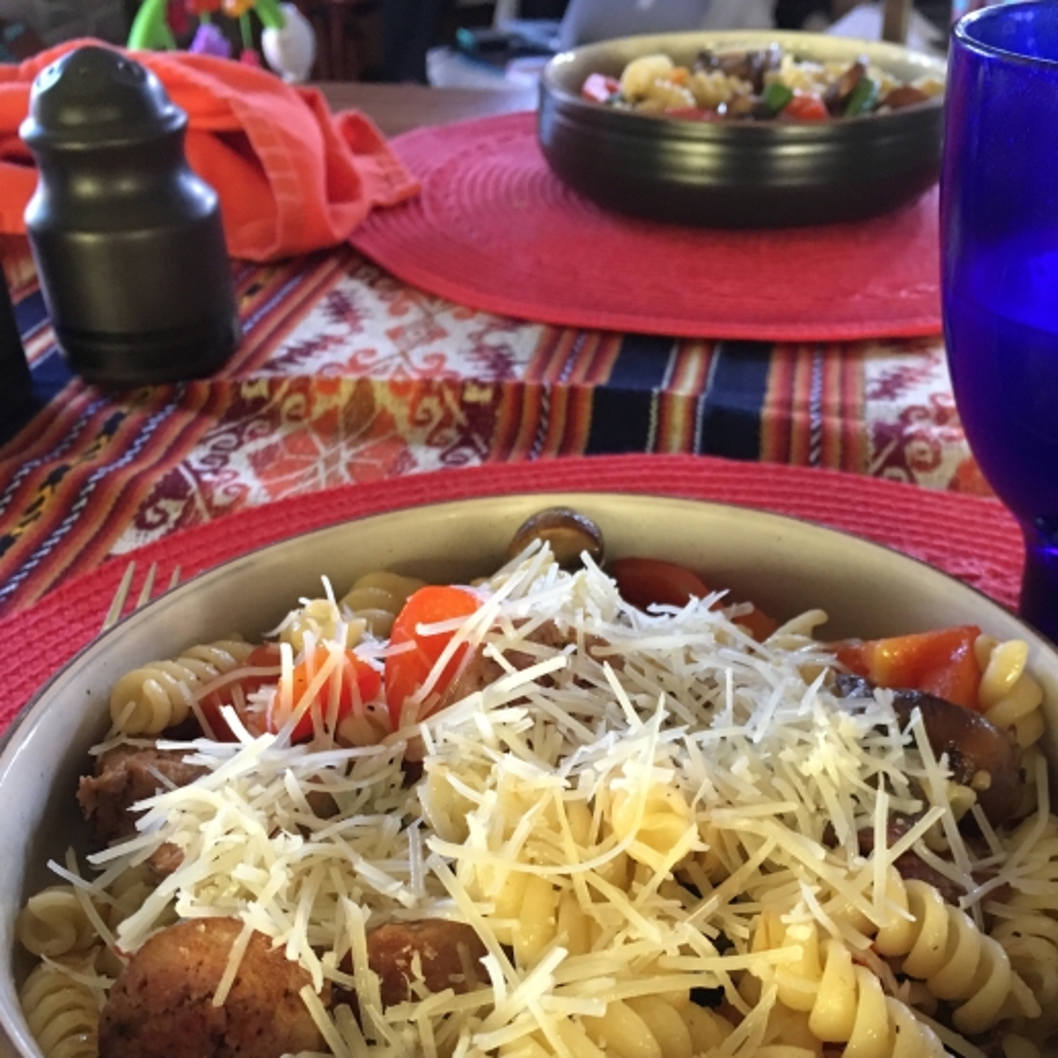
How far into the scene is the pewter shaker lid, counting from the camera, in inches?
27.0
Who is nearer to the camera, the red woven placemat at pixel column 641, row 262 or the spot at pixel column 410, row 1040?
spot at pixel column 410, row 1040
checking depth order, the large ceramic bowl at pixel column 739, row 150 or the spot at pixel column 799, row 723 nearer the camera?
spot at pixel column 799, row 723
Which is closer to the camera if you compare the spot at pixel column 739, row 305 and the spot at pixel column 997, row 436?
spot at pixel column 997, row 436
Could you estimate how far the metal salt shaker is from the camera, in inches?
27.4
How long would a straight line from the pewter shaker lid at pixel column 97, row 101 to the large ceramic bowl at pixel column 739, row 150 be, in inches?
9.8
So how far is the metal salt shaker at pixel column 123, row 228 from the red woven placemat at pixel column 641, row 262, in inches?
8.3
